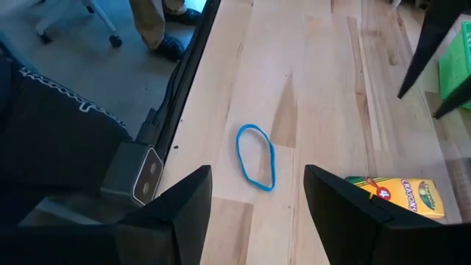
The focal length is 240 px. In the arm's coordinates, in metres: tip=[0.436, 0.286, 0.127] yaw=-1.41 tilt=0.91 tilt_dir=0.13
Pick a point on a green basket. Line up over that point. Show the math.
Green basket: pixel (455, 61)
Going straight down, the gripper lands at: (244, 225)
Offset right in the picture ≈ 0.285 m
Offset up in the picture ≈ 0.211 m
Picture right, in the arm's axes = (cos(yaw), sin(yaw)) = (cos(-1.41), sin(-1.41)) = (0.160, -0.987)
Picture up, in the arm's axes = (-sin(yaw), cos(yaw)) = (0.987, 0.160)
Move = offset right × picture right + offset up × picture up = 0.285 × (0.160, -0.987) + 0.211 × (0.987, 0.160) = (0.254, -0.248) m
Goal = tip + move = (0.436, 0.286) + (0.254, -0.248) = (0.690, 0.038) m
Distance to move = √(0.254² + (-0.248)²) = 0.355 m
Lined up to begin with (within 0.02 m)? 0.355 ≥ 0.02, so no
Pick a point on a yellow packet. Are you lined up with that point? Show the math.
Yellow packet: pixel (411, 192)
Going straight down, the gripper lands at: (244, 225)
Offset right in the picture ≈ 0.173 m
Offset up in the picture ≈ 0.034 m
Picture right, in the arm's axes = (cos(yaw), sin(yaw)) = (cos(-1.41), sin(-1.41)) = (0.160, -0.987)
Picture up, in the arm's axes = (-sin(yaw), cos(yaw)) = (0.987, 0.160)
Move = offset right × picture right + offset up × picture up = 0.173 × (0.160, -0.987) + 0.034 × (0.987, 0.160) = (0.061, -0.165) m
Goal = tip + move = (0.436, 0.286) + (0.061, -0.165) = (0.497, 0.121) m
Distance to move = √(0.061² + (-0.165)²) = 0.176 m
Lined up (within 0.02 m)? 0.176 ≥ 0.02, so no
